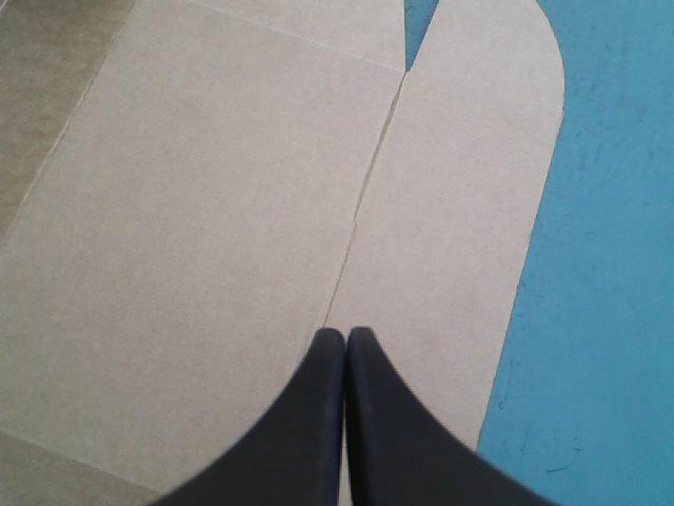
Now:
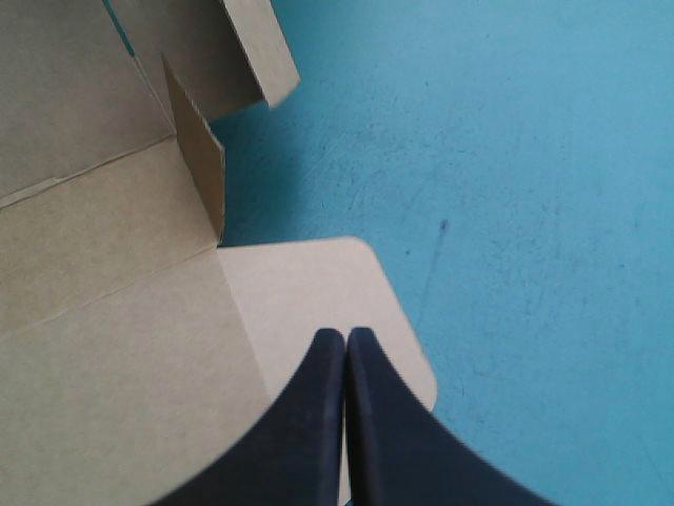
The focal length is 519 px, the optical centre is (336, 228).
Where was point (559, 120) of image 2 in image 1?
out of view
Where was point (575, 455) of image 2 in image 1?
[628, 324]
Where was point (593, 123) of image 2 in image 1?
out of view
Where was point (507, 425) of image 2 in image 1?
[551, 292]
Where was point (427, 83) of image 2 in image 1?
out of view
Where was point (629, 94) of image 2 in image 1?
out of view
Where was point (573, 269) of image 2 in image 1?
[640, 119]
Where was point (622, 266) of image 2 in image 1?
out of view
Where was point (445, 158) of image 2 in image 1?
out of view
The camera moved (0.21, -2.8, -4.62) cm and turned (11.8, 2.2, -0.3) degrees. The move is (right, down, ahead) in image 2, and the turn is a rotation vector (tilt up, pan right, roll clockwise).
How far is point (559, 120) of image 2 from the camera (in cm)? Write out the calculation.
Match in image 1: out of view, so can't triangulate
Depth ≈ 45.5 cm
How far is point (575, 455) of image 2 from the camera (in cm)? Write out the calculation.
Match in image 1: (628, 324)
Lens distortion: small
Without the rotation = (628, 324) rotated by (-11.8, -2.2, 0.3) degrees = (618, 439)
Shift in x = 618 - 575 = 43 px
Pixels from centre = 618 - 336 = 282 px
Depth = (focal length · move right - pixels from centre · move ahead) / shift = (519 · 0.21 - 282 · (-4.62)) / 43 = (108.99 - (-1302.84)) / 43 = 1411.83 / 43 = 32.8 cm
